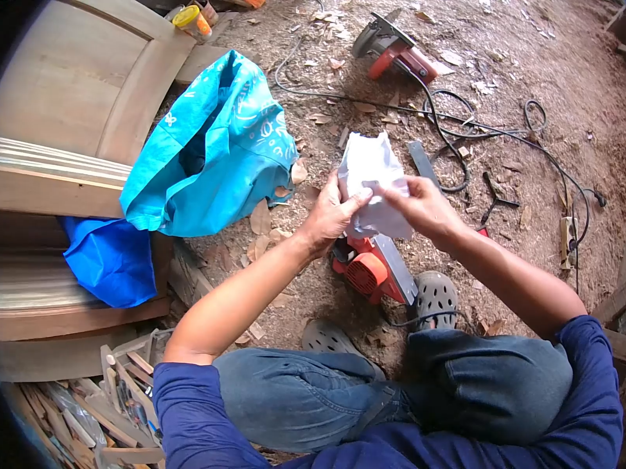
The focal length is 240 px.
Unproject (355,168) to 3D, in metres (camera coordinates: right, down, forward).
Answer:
(0.065, -0.101, 0.358)

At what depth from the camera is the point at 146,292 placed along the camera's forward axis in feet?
1.816

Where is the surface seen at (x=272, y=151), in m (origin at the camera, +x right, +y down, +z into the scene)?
(-0.096, -0.189, 0.527)

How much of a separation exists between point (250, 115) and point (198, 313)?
39.4 centimetres

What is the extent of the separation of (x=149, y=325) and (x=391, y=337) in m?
0.803

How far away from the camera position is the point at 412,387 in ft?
1.342

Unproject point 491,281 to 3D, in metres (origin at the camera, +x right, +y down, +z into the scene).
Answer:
(0.236, 0.065, 0.253)

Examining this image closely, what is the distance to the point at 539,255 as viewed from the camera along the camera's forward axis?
1.521ft

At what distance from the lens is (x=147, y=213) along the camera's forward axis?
417 mm

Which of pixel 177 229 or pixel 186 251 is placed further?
pixel 186 251

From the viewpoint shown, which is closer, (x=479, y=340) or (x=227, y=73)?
(x=479, y=340)

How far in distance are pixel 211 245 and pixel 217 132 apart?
1.349 ft

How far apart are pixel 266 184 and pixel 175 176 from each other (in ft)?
1.015

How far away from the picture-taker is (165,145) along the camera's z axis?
41.6 cm

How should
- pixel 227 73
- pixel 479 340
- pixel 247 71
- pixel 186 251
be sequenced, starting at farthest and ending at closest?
pixel 186 251 → pixel 227 73 → pixel 247 71 → pixel 479 340

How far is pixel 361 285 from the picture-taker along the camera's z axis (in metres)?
0.472

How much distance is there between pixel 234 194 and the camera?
21.62 inches

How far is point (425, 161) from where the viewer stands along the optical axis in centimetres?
53.1

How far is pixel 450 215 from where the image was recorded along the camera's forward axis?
0.880 feet

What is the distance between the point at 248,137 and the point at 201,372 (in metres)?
0.473

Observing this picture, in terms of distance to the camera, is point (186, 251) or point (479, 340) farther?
point (186, 251)

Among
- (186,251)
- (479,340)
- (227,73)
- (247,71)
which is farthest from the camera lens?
(186,251)

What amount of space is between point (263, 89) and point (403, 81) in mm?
424
